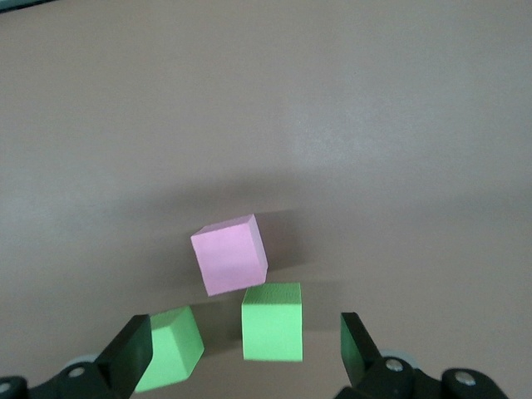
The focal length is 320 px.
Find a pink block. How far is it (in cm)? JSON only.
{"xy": [228, 247], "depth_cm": 31.7}
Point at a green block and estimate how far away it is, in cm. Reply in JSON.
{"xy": [272, 312], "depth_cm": 32.1}
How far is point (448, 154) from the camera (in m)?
0.35
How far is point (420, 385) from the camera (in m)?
0.10
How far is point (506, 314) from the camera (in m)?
0.36
